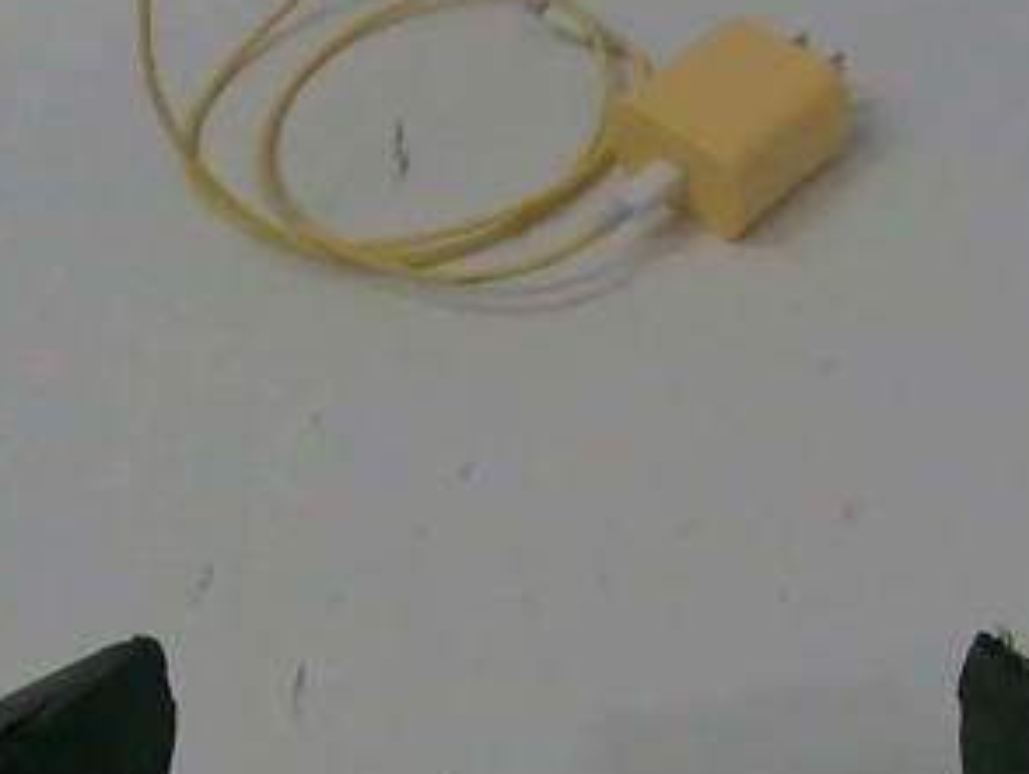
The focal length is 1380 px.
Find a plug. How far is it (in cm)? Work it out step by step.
Position in the image: (743, 113)
Opposite edges: (670, 173), (818, 54)
Apparent size = sqrt((818 - 670)^2 + (173 - 54)^2) = 190 px
True size ≈ 4.6 cm
Depth = focal length * true size / apparent size = 1380 * 4.6 / 190 = 33.4 cm
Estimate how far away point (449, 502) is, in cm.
30.6
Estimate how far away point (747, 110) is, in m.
0.33
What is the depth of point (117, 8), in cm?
42.4
